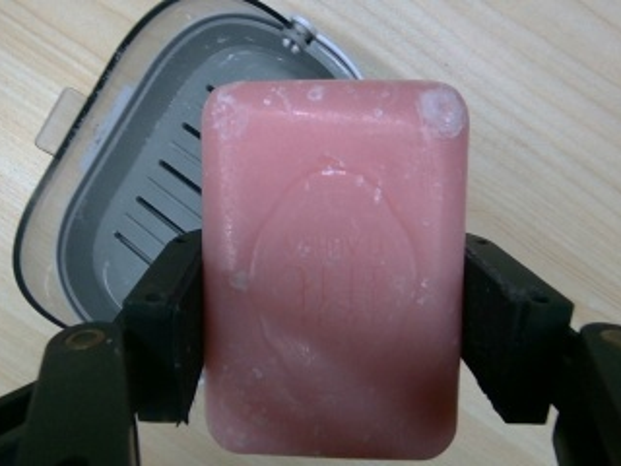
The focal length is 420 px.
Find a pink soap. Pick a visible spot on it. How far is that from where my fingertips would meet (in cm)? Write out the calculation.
Where the fingertips would meet: pixel (323, 257), depth ≈ 11.2 cm
Pink soap: pixel (334, 158), depth ≈ 7.6 cm
Ahead = object depth - fingertip depth = 7.6 - 11.2 = -3.6 cm
Right of the fingertips ≈ -0.1 cm
Down from the fingertips ≈ -2.0 cm
Distance = √(ahead² + right² + down²) = √((-3.6)² + (-0.1)² + (-2.0)²) = 4.1 cm
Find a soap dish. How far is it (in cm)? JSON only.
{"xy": [115, 199], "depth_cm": 16.5}
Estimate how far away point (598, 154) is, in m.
0.18
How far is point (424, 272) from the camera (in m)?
0.08
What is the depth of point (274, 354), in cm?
8.0
